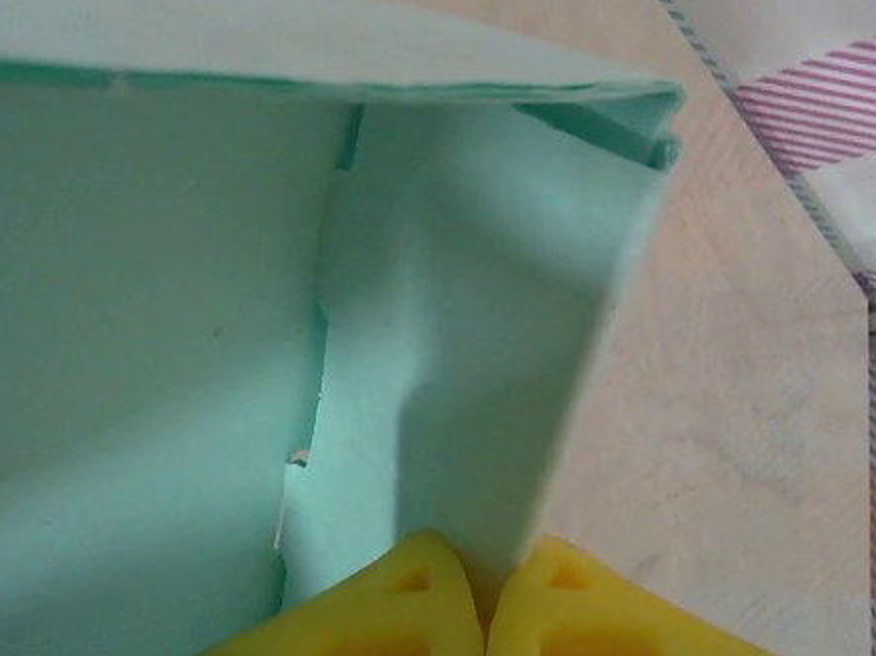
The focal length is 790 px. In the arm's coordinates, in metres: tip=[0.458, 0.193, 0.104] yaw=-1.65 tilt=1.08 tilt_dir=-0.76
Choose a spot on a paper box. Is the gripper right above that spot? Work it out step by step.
Paper box: at (477, 353)
Spot straight below the gripper: (130, 570)
Gap right in the image ≈ -0.006 m (measured in the arm's xy plane; from this camera angle, the point appears right of the landing spot)
Gap up in the image ≈ 0.027 m
Image right, in the arm's axes = (cos(yaw), sin(yaw)) = (cos(-1.65), sin(-1.65)) = (-0.079, -0.997)
Image up, in the arm's axes = (-sin(yaw), cos(yaw)) = (0.997, -0.079)
Move = gap right · image right + gap up · image up = -0.006 · (-0.079, -0.997) + 0.027 · (0.997, -0.079) = (0.027, 0.004) m
Target = tip + move = (0.458, 0.193) + (0.027, 0.004) = (0.485, 0.197) m
Distance to move = √(0.027² + 0.004²) = 0.027 m
Lined up (within 0.02 m)? 0.027 ≥ 0.02, so no
